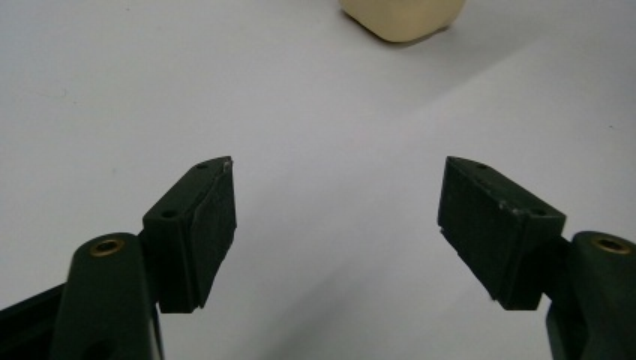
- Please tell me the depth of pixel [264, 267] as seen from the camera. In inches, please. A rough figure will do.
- ~6 inches
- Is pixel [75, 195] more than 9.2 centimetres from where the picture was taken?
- Yes
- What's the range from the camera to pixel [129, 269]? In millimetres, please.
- ~63 millimetres
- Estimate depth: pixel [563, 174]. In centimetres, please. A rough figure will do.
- ~19 centimetres
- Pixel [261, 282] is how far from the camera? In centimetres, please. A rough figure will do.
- ~14 centimetres
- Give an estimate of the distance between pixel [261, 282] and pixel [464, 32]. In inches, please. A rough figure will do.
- ~10 inches
